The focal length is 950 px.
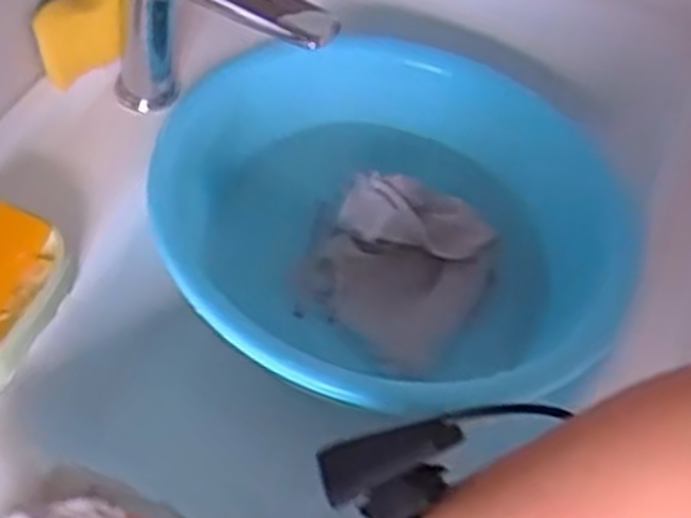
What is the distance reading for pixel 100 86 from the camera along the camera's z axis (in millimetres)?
767

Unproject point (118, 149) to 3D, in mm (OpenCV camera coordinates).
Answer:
(-185, -89, 760)

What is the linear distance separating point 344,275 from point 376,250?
0.038m

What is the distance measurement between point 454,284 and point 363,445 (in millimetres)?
321

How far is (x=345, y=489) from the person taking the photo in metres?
0.505

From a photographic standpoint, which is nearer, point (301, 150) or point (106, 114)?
point (106, 114)

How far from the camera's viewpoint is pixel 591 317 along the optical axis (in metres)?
0.773

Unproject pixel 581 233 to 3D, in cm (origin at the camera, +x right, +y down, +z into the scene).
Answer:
(18.4, -2.2, 80.3)

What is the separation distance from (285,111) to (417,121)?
121 mm

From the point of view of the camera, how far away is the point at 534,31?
0.955 meters

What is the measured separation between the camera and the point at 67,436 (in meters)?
0.693

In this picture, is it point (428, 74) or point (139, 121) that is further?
point (428, 74)

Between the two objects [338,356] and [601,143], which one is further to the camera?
[601,143]

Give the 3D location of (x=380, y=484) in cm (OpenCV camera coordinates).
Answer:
(1.6, 11.0, 48.7)

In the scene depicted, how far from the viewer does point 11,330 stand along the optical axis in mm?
609

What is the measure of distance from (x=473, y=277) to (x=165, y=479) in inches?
11.58

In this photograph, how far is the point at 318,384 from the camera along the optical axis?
0.615 metres

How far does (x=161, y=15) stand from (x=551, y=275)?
0.370 metres

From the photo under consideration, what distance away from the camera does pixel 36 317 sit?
617 mm

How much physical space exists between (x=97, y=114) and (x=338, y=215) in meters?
0.218

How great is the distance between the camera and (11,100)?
0.715 m
